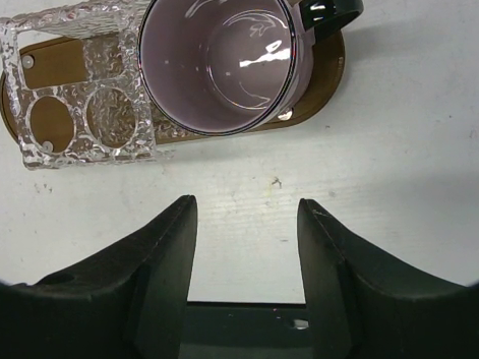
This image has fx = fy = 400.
Prompt: Determine if the end effector, advanced 20 centimetres along its pointing direction, would still be short of the tray at 322,86. Answer in JSON.
Response: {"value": false}

Prompt: How far away along the pointing direction is the pink mug at 221,46 from the gripper fingertips? Answer in cm. Round it. Answer in JSON.
Response: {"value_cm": 16}

Prompt: The pink mug at 221,46, relative to the gripper: left side or right side? Answer in JSON.
Response: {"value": "left"}

Prompt: Relative to the gripper, is the tray at 322,86 on the left? Answer in JSON.
Response: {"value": false}

